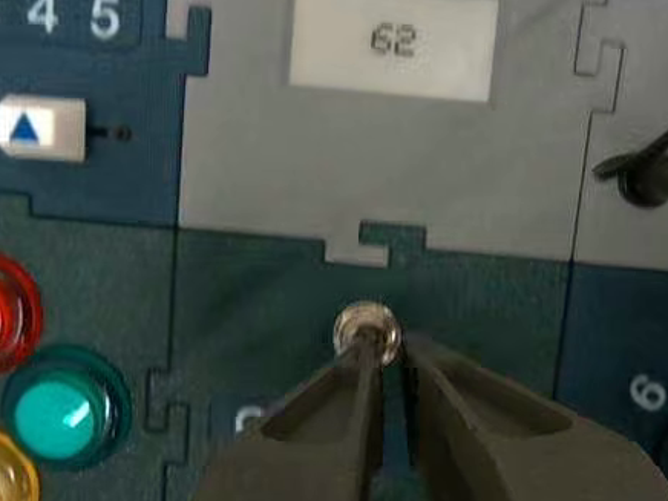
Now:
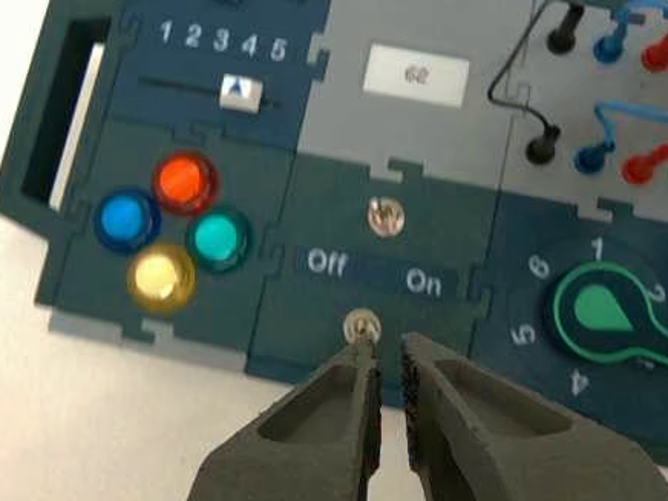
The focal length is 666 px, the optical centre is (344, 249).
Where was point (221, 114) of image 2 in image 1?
[15, 168]
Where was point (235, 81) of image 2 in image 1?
[20, 114]
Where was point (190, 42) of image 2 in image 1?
out of view
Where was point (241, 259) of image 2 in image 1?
[113, 438]
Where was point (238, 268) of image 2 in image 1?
[112, 454]
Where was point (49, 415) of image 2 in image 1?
out of view
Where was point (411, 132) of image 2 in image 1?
[396, 164]
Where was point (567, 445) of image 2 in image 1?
on the gripper
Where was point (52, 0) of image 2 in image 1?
out of view
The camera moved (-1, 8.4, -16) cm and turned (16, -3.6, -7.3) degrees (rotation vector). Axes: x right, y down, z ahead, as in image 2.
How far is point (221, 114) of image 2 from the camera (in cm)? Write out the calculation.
In image 1: (15, 168)
Lens distortion: small
Corrected for the turn = (15, 168) rotated by (-16, 3.6, 7.3) degrees = (67, 317)
Parallax in y = 317 - 114 = 203 px
Pixels from centre = 317 - 249 = 68 px
Depth = (focal length * move down - pixels from centre * move ahead) / parallax = (666 * 8.4 - 68 * (-16)) / 203 = (5594.4 - (-1088)) / 203 = 6682.4 / 203 = 32.9 cm
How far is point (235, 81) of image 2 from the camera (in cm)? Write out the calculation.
In image 1: (20, 114)
Lens distortion: small
Corrected for the turn = (20, 114) rotated by (-16, 3.6, 7.3) degrees = (84, 267)
Parallax in y = 267 - 81 = 186 px
Pixels from centre = 267 - 249 = 18 px
Depth = (focal length * move down - pixels from centre * move ahead) / parallax = (666 * 8.4 - 18 * (-16)) / 186 = (5594.4 - (-288)) / 186 = 5882.4 / 186 = 31.6 cm
